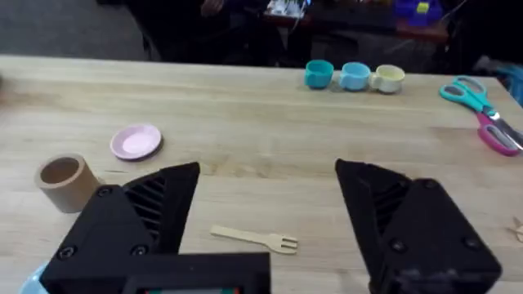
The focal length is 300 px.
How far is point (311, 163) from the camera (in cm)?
48.0
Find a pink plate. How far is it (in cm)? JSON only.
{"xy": [136, 141], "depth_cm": 49.4}
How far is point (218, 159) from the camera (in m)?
0.479
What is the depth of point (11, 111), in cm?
54.7
